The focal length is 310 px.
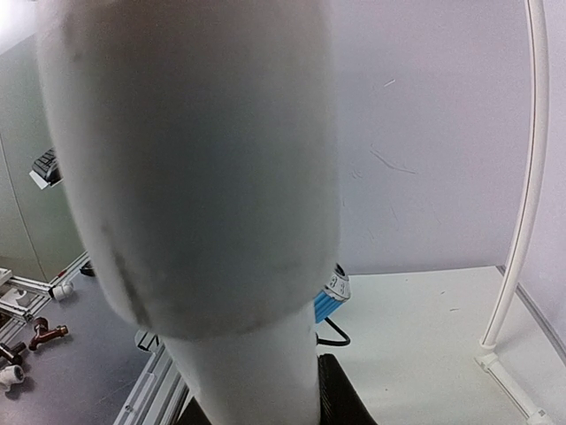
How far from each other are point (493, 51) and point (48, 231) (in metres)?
2.07

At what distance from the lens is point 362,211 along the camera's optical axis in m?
0.70

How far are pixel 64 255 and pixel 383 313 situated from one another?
1700 mm

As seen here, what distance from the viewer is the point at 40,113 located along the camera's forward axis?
3.837 ft

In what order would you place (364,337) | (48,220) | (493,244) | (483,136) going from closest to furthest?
(364,337) → (483,136) → (493,244) → (48,220)

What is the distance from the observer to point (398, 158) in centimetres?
64.0

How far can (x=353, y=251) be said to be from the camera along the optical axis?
0.74 m

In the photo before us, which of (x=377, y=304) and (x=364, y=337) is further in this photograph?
(x=377, y=304)

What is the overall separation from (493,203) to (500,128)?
0.19 metres

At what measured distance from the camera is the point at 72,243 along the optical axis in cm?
145.5

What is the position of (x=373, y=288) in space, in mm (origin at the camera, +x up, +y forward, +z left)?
(-176, 676, -227)

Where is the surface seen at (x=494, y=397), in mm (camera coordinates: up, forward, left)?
(-299, 344, -354)

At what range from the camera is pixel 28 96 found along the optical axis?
1.12 m

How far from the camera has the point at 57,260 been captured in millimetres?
1468

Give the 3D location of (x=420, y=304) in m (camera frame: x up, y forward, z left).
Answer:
(-0.200, 0.600, -0.316)

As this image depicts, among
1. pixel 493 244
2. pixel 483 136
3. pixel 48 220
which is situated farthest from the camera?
pixel 48 220

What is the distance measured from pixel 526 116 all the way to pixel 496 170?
16.3 centimetres

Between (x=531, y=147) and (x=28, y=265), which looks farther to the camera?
(x=28, y=265)

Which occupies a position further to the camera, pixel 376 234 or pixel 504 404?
pixel 376 234

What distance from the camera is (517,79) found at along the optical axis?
517 millimetres

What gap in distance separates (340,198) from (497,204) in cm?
42.3

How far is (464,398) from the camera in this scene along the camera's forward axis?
0.36 meters

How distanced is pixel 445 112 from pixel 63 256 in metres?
1.90
